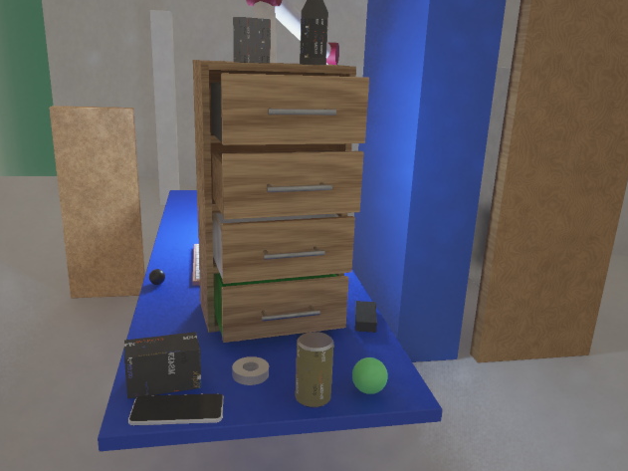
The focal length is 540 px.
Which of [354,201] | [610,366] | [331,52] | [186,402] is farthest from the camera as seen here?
[610,366]

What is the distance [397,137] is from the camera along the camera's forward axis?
2251 millimetres

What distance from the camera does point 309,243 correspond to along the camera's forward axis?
3.711 ft

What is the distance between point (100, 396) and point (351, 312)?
3.982ft

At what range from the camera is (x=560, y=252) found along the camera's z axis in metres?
2.274

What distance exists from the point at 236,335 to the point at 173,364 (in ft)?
0.634

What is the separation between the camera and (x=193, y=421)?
36.44 inches

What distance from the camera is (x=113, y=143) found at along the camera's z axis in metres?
2.635

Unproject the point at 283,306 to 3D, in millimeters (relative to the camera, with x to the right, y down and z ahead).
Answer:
(-66, 152, 1174)

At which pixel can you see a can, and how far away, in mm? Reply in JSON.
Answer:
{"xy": [314, 369], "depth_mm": 952}

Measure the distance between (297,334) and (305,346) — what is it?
0.292 meters

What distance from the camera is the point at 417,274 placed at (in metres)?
2.229

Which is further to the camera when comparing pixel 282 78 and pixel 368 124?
pixel 368 124

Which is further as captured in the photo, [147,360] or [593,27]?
[593,27]

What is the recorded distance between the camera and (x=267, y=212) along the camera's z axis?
41.63 inches

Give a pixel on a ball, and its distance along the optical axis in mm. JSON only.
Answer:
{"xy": [369, 375], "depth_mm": 995}

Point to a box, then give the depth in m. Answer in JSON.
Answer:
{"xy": [251, 40], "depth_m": 1.107}

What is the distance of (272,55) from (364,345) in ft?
2.774

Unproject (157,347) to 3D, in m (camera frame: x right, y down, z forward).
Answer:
(-0.287, 0.205, 1.001)

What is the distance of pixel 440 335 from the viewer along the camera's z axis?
2.343 m
